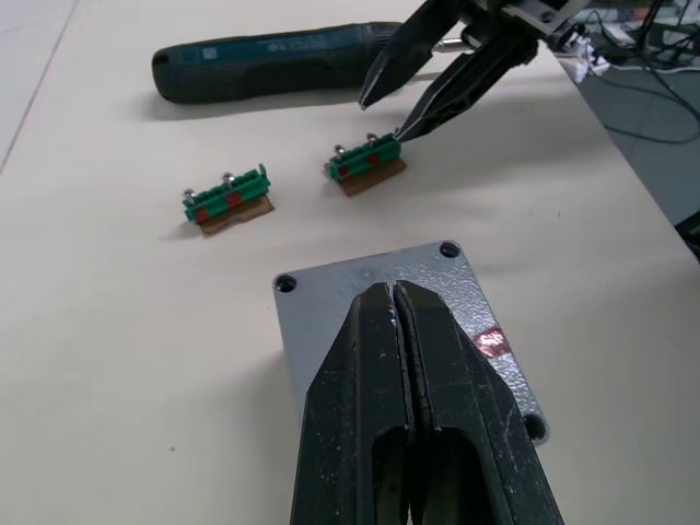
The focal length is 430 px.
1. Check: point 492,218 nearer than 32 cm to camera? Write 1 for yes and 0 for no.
1
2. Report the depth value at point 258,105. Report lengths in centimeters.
Point 258,105 appears at a camera distance of 30 cm.
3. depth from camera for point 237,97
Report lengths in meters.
Measured from the camera, point 237,97 is 0.30 m away.
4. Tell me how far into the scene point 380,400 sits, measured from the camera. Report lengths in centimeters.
The camera sees point 380,400 at a depth of 6 cm.
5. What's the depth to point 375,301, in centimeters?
In this image, the depth of point 375,301 is roughly 8 cm.
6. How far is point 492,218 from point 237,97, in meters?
Between point 492,218 and point 237,97, the distance is 0.19 m.
